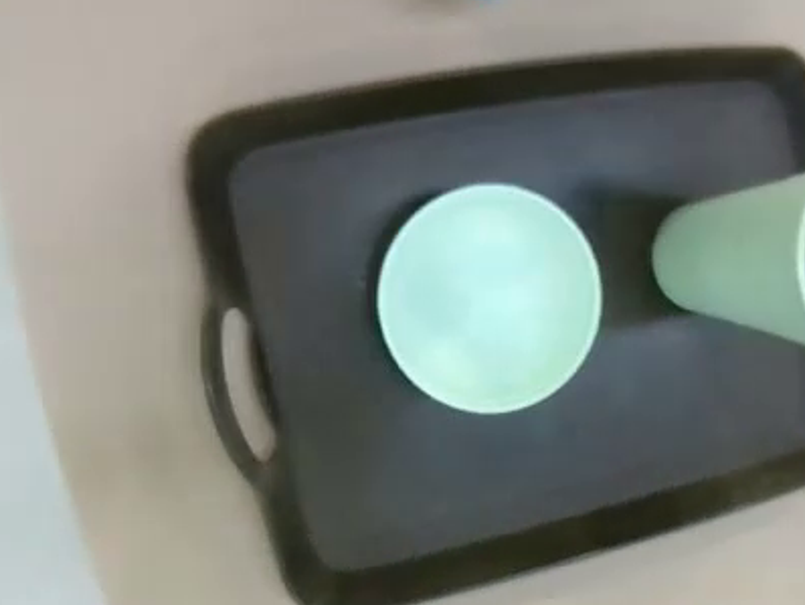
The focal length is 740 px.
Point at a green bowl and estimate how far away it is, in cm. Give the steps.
Location: (490, 276)
Opposite edges: (439, 197), (540, 400)
Size in pixels = sqrt((540 - 439)**2 + (400 - 197)**2) = 227 px
Actual size ~ 11.6 cm
Distance from the camera = focal length * actual size / size in pixels = 740 * 11.6 / 227 = 37.8 cm
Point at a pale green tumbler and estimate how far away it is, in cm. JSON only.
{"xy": [795, 251], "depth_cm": 27.4}
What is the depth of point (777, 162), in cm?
43.7
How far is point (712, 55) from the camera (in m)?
0.392
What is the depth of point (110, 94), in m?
0.363
